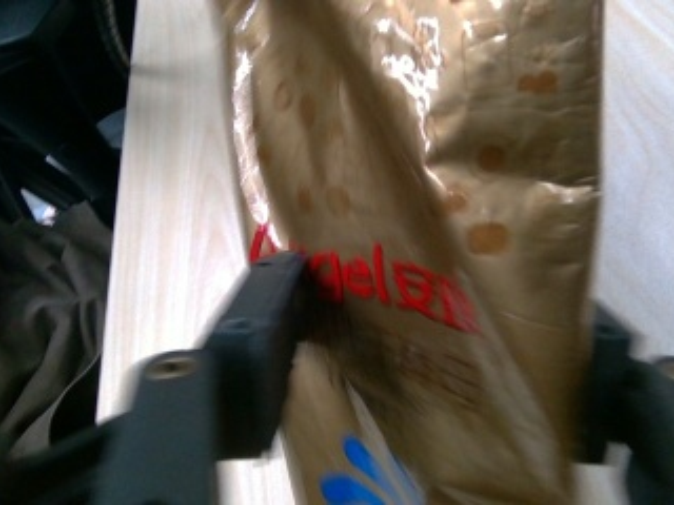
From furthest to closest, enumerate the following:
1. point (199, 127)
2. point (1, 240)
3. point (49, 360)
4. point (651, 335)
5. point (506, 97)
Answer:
point (1, 240) > point (49, 360) > point (199, 127) > point (651, 335) > point (506, 97)

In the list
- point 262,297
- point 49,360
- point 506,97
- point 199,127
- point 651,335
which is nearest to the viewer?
point 506,97

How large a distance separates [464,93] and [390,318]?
0.042 meters

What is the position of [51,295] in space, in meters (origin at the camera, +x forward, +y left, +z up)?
(0.360, 0.220, -0.033)

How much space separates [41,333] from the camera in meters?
0.341

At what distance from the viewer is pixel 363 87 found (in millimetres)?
81

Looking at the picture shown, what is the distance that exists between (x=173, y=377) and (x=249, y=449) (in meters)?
0.021

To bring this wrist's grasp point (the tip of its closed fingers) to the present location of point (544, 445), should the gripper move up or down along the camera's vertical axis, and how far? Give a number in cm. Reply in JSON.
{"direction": "down", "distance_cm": 2.6}

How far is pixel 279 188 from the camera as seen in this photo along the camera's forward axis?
0.361 ft

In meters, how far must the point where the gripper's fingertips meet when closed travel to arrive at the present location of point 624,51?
0.157

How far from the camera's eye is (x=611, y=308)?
0.471 ft

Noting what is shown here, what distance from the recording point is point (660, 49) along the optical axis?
178 millimetres

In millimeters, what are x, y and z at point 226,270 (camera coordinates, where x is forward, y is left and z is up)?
(224, 53, -9)

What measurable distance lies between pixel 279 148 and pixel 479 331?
0.200 feet

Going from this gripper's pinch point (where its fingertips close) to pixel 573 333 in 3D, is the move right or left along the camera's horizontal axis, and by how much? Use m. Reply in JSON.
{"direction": "right", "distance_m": 0.024}

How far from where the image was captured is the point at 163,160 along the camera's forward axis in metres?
0.292

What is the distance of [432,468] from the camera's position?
0.290 feet

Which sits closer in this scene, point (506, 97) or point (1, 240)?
point (506, 97)

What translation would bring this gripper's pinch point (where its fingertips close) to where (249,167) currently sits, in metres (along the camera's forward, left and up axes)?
(0.006, 0.036, 0.028)

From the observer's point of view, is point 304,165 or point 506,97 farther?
point 304,165

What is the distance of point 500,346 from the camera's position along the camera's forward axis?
74mm

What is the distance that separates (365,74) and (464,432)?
6.7 centimetres

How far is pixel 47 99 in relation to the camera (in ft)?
1.596

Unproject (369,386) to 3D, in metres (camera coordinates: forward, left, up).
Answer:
(0.094, -0.007, -0.028)

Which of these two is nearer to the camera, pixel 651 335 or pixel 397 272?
pixel 397 272

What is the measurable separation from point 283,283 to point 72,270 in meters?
0.345

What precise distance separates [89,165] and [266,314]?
55.9 centimetres
